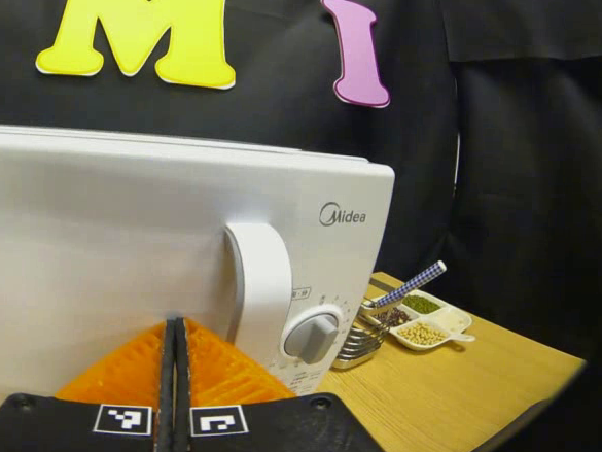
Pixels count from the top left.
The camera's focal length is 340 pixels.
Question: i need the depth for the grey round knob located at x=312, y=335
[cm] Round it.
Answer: approx. 19 cm

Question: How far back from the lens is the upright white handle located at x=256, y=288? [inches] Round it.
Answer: approx. 5 in

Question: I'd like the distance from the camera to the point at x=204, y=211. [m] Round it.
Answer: approx. 0.13 m

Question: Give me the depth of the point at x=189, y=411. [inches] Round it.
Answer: approx. 3 in

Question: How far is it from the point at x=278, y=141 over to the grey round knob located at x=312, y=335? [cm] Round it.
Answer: approx. 48 cm

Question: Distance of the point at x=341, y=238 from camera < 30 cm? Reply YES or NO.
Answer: YES

